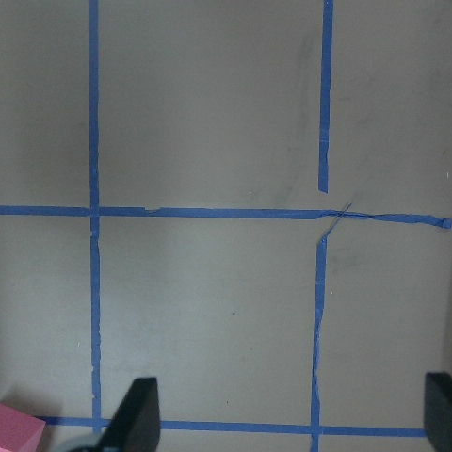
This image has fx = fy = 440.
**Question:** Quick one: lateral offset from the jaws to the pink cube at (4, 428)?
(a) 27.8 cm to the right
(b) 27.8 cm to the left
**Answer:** b

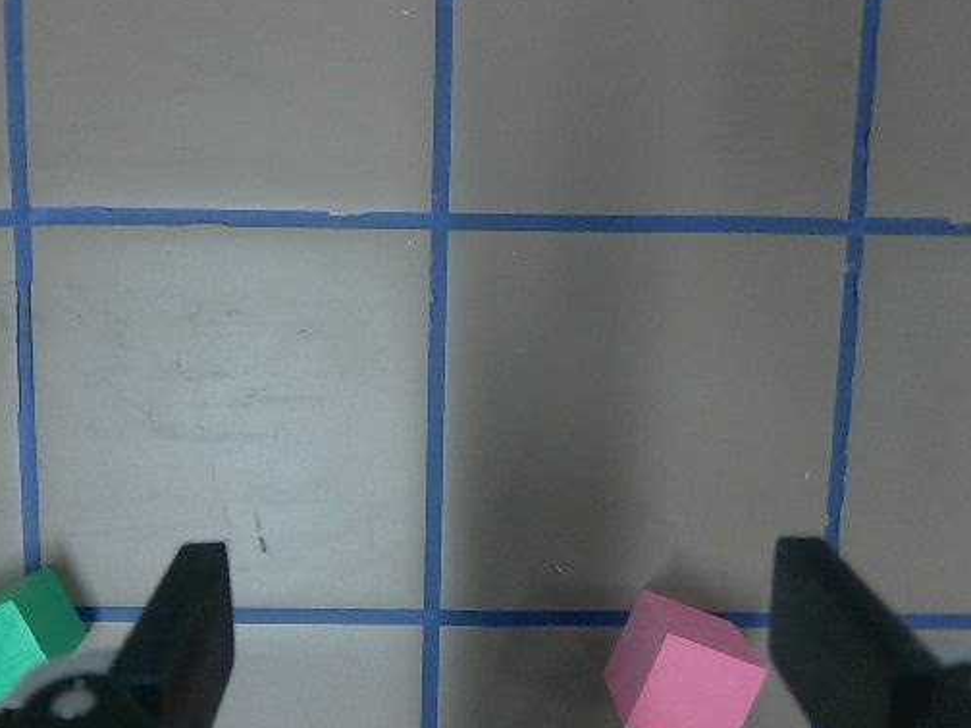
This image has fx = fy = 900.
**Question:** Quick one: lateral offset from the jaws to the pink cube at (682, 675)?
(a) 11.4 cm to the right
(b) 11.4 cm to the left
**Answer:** a

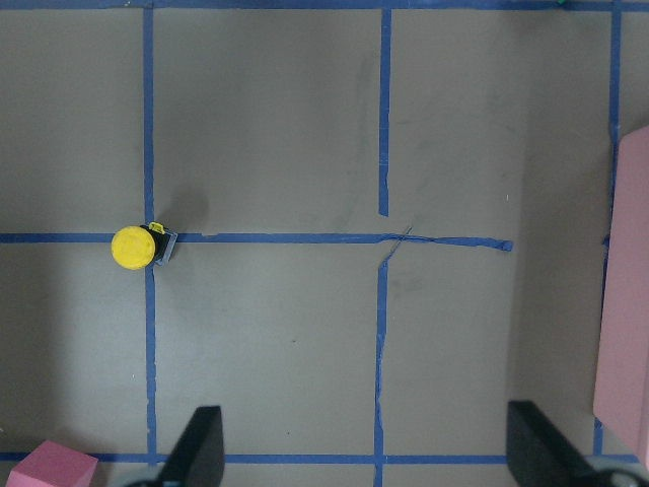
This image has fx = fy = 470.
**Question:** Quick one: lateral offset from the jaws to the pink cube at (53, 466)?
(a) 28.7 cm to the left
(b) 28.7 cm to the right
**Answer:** a

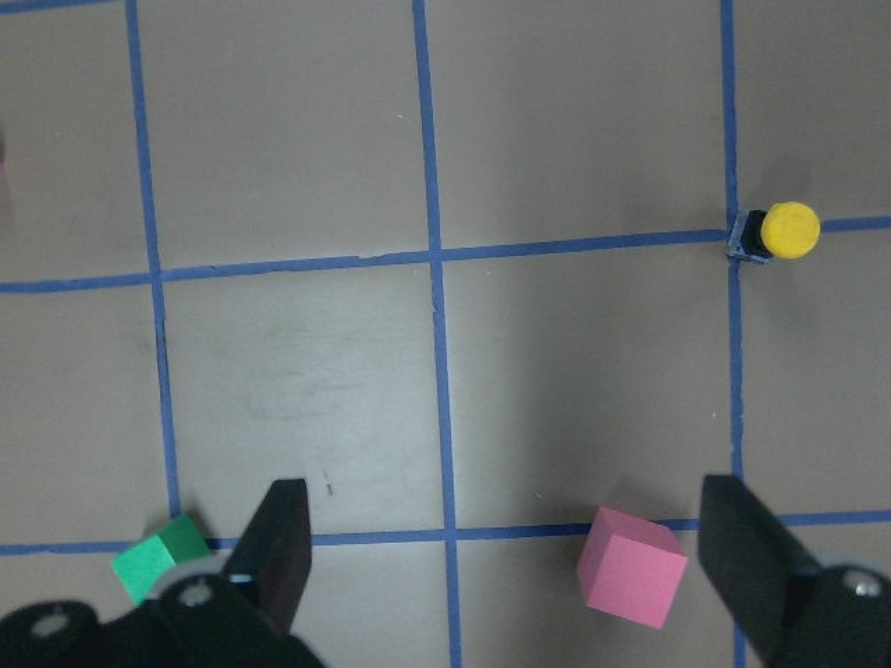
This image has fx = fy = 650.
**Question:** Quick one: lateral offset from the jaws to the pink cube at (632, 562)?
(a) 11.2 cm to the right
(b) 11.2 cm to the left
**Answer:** a

